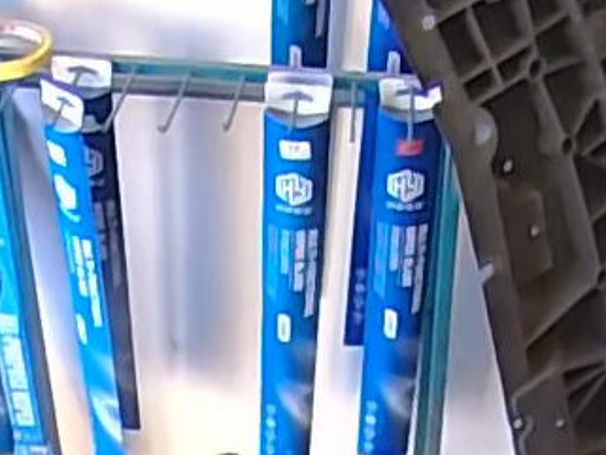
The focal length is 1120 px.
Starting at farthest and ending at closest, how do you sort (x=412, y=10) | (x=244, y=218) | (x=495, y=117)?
(x=244, y=218) > (x=495, y=117) > (x=412, y=10)

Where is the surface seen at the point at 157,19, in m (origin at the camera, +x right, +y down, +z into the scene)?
(-0.162, -0.232, 1.229)

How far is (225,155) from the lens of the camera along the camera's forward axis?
1.287 m

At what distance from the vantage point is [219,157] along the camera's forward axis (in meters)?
1.294

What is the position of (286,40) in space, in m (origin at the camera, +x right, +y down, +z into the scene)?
(-0.018, -0.199, 1.184)

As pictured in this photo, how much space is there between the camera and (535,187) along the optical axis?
1.087 meters

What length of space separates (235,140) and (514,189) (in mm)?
348

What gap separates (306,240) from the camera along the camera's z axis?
1.174m

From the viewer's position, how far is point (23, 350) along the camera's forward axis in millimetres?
1308

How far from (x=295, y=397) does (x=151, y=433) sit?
46.4 cm

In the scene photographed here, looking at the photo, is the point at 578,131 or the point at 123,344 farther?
the point at 123,344

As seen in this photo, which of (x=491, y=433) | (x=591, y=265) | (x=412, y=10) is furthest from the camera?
(x=491, y=433)

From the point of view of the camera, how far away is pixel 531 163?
107.9 cm

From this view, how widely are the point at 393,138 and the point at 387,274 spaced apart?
7.08 inches

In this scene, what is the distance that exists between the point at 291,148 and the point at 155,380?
651 mm

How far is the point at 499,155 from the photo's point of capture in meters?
1.056

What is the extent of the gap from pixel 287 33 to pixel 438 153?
0.209 meters

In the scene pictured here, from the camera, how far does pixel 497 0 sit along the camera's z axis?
97.5 centimetres

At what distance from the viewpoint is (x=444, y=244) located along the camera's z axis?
120.0 cm

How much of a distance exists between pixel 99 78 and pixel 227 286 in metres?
0.447

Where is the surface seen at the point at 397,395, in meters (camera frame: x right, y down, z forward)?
(0.110, 0.197, 1.342)

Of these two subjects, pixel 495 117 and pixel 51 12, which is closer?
pixel 495 117

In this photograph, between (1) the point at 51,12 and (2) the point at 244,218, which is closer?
(1) the point at 51,12
